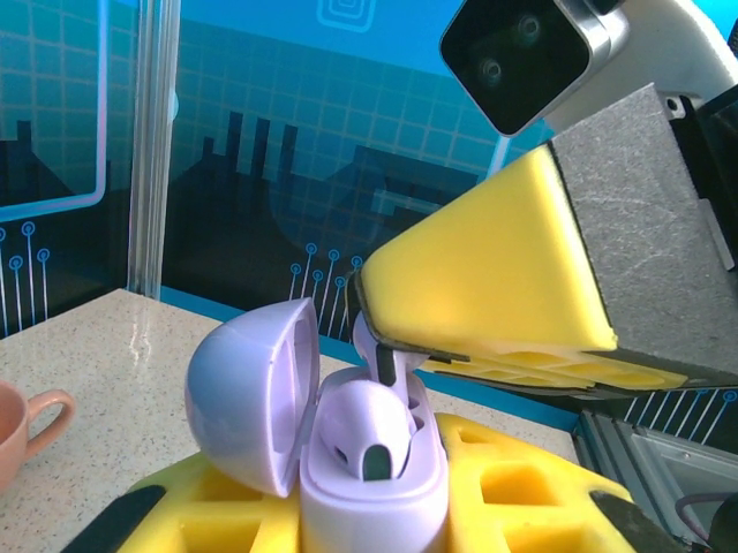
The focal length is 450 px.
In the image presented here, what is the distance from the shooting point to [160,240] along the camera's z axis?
2.394ft

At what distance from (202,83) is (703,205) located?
69.7 cm

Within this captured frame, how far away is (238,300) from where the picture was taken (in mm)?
744

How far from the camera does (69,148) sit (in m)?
0.56

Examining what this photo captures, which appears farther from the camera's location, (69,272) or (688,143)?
(69,272)

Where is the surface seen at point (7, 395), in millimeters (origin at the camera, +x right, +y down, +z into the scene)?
(-287, 95, 353)

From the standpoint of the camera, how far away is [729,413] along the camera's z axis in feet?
2.04

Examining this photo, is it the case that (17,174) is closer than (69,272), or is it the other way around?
(17,174)

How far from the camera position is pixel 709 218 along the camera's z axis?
0.261ft

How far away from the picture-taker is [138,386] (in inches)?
19.92

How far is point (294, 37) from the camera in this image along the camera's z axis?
1.983 feet

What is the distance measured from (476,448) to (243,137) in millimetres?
664

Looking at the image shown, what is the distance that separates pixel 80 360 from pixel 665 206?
60.8cm

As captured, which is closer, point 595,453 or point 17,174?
point 17,174

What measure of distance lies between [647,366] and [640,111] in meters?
0.04

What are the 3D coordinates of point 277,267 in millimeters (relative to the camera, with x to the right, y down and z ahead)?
(-145, -13, 710)

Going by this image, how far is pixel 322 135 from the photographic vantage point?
0.64 metres
